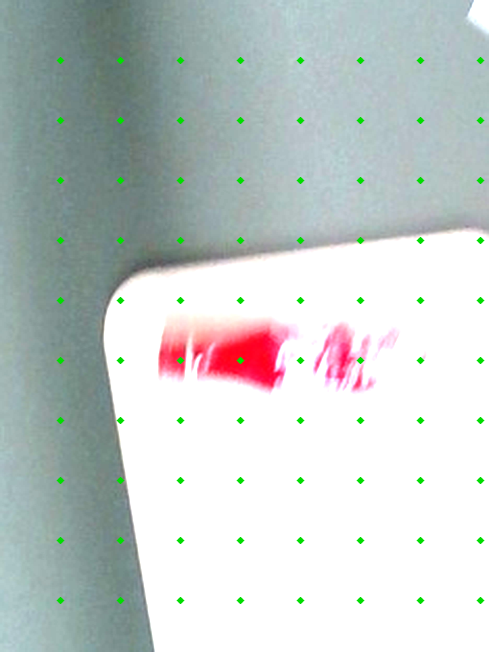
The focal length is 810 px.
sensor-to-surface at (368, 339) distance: 52.2 cm
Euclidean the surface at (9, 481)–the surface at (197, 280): 18.6 cm
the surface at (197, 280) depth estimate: 52.9 cm
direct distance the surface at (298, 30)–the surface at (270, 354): 20.5 cm
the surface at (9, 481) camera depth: 55.9 cm
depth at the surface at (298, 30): 49.3 cm
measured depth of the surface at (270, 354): 51.6 cm
